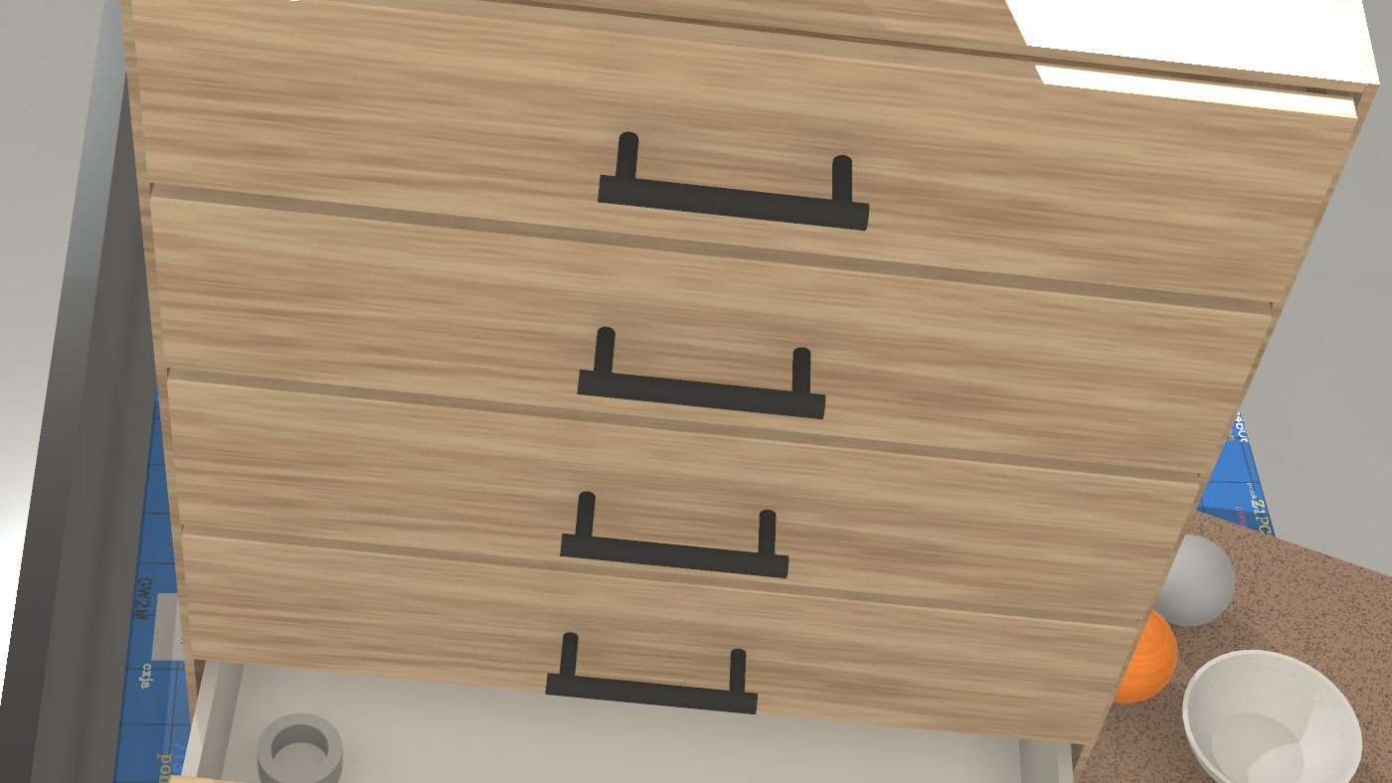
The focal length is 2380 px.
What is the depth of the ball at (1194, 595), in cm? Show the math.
Real size: about 5.4 cm
Endpoints: (1182, 625), (1217, 545)
Size in pixels = sqrt((1217 - 1182)^2 + (625 - 545)^2) = 87 px
Distance = focal length * real size / size in pixels = 2380 * 5.4 / 87 = 147.7 cm
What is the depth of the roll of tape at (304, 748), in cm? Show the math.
Real size: about 4.6 cm
Endpoints: (258, 748), (341, 748)
Size in pixels = 341 - 258 = 83 px
Distance = focal length * real size / size in pixels = 2380 * 4.6 / 83 = 131.9 cm
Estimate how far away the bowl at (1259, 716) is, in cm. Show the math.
Real size: about 10.2 cm
Endpoints: (1183, 716), (1355, 716)
Size in pixels = 1355 - 1183 = 172 px
Distance = focal length * real size / size in pixels = 2380 * 10.2 / 172 = 141.1 cm
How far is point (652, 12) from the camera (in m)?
0.919
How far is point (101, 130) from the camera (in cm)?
147.9
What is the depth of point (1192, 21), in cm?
94.4
